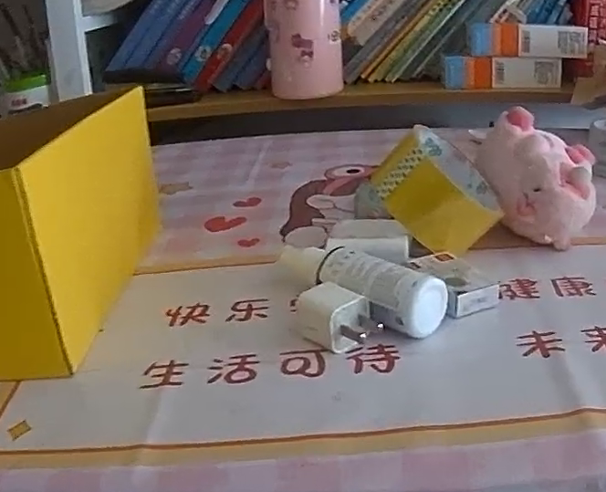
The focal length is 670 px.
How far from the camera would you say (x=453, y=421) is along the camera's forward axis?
0.28m

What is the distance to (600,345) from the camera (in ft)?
1.06

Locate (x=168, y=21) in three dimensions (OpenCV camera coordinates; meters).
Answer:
(-0.179, -0.290, 0.839)

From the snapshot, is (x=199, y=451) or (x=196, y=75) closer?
(x=199, y=451)

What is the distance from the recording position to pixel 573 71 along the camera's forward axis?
772 millimetres

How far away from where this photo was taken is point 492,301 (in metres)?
0.37

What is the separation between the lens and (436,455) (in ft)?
0.87

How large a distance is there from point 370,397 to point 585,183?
0.22 meters

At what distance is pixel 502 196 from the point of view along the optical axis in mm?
441

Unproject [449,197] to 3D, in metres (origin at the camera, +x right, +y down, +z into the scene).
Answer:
(0.085, -0.029, 0.395)

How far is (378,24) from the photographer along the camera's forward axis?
81.9 cm

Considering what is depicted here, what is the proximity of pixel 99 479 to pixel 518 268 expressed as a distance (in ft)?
0.92

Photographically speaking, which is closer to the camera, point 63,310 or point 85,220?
point 63,310

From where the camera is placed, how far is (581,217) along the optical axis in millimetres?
414

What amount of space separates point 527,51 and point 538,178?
1.329 ft

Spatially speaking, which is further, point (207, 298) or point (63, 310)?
point (207, 298)

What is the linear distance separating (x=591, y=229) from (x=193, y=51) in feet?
1.87
